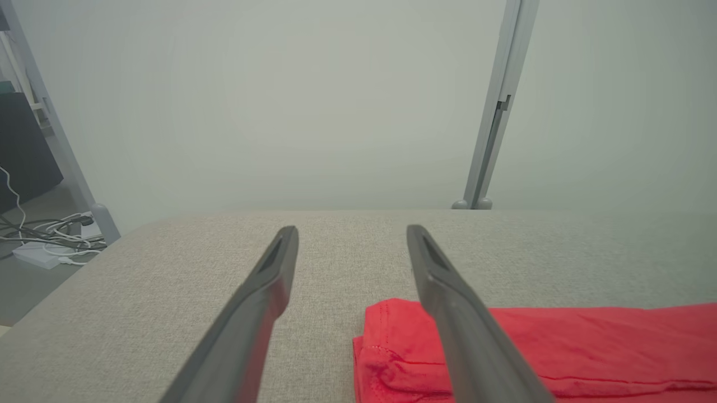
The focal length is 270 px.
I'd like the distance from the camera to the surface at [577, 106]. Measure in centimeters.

around 63.1 cm

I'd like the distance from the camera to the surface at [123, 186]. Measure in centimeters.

around 66.1 cm

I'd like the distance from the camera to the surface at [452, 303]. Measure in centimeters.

around 7.1 cm

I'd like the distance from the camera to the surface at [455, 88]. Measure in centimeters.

around 59.9 cm

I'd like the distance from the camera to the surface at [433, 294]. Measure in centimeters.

around 7.8 cm

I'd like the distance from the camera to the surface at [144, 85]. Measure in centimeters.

around 55.4 cm

